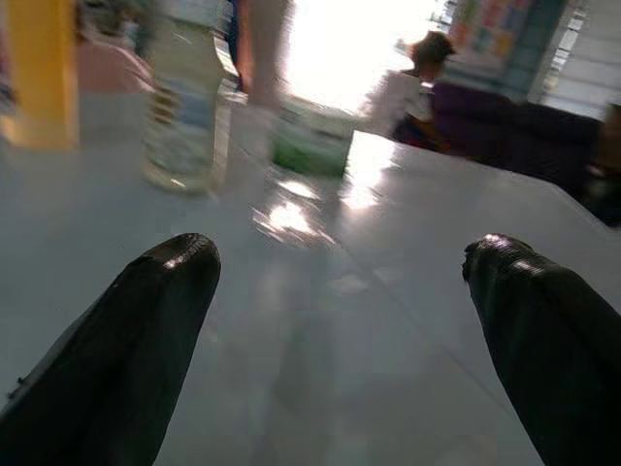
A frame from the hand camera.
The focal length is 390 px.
Give me the depth of the point at (196, 179). Answer in mm.
301mm.
The point at (268, 320) is how far from the point at (196, 179)? Answer in mm.
154mm.
Give me the range from the camera to the point at (268, 320). Answer in mm.
190mm.
